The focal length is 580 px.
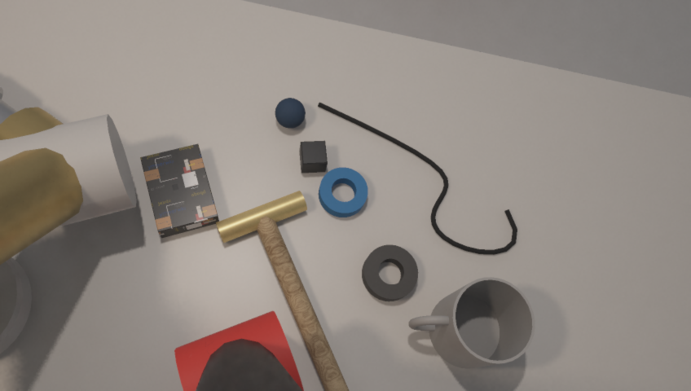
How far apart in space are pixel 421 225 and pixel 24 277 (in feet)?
1.558

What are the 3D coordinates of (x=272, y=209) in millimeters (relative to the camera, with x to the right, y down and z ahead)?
(-89, 17, 708)

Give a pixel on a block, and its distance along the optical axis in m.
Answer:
(313, 156), 0.732 m

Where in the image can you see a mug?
(480, 324)

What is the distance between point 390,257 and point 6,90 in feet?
1.750

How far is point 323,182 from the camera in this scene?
737mm

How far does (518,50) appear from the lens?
181.3 cm

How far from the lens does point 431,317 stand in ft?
2.072

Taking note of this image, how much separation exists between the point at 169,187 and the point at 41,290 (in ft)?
0.602

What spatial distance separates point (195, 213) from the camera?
2.274ft

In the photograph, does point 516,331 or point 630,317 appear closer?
point 516,331

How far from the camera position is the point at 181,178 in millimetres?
705

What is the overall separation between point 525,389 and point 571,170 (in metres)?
0.307

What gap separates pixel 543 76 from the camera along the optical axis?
0.858 m

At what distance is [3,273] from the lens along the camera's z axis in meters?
0.635

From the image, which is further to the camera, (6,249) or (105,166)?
(105,166)

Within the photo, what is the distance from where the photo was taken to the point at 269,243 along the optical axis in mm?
696

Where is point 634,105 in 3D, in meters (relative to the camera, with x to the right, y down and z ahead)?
(0.429, -0.134, 0.862)

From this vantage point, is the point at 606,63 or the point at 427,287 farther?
the point at 606,63
